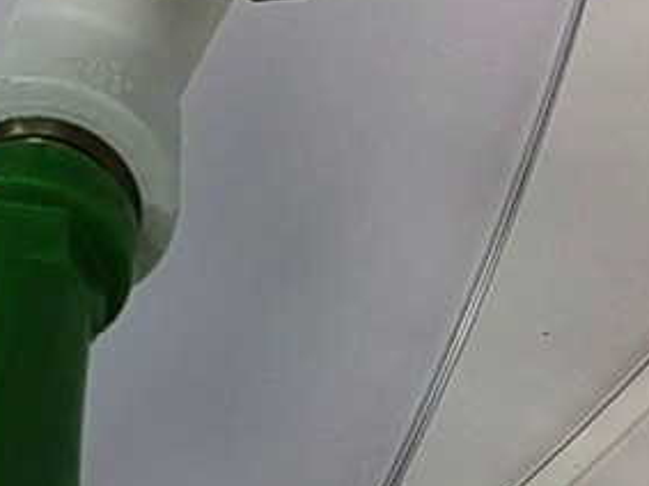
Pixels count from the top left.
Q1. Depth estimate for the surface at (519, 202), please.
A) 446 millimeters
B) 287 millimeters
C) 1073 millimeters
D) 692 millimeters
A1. D)

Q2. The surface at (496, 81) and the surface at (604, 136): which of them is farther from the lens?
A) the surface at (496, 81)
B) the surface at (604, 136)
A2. A)

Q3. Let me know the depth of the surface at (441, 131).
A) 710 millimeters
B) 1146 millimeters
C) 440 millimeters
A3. A)

